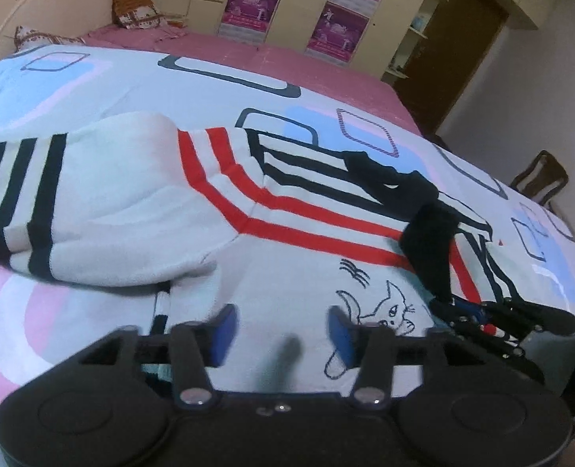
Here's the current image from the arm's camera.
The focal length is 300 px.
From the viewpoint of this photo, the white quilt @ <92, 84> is 1 ft away.
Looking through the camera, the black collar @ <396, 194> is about 1 ft away.
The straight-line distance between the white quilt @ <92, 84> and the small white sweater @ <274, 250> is 1 ft.
